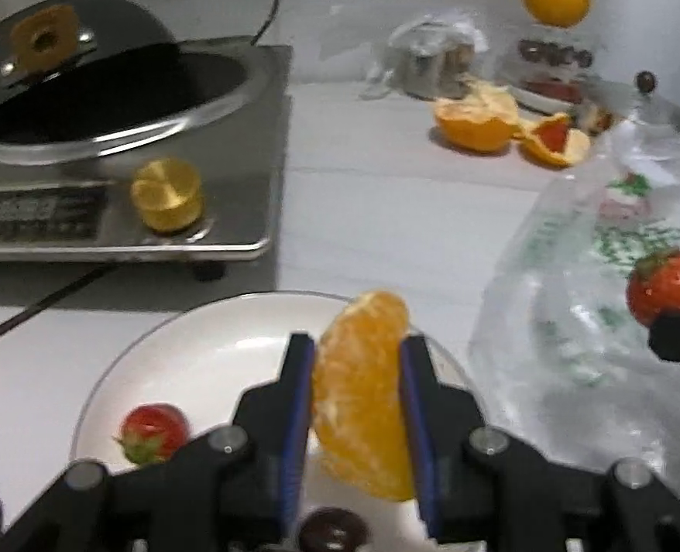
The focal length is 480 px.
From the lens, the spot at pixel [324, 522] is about 6.5 inches away.
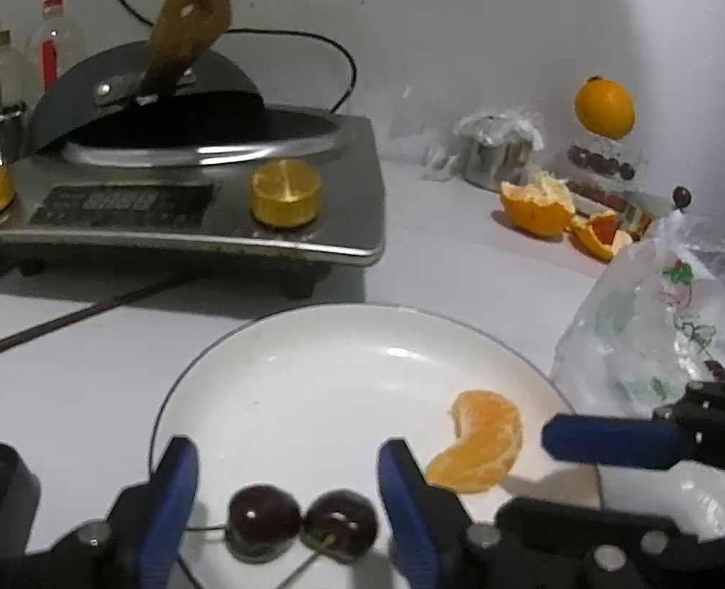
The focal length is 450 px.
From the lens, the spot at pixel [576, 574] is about 2.6 inches away.
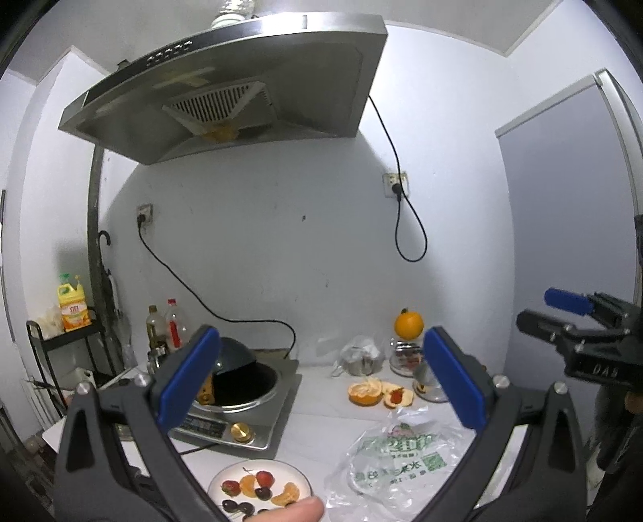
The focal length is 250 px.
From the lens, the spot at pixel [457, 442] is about 13.9 inches away.
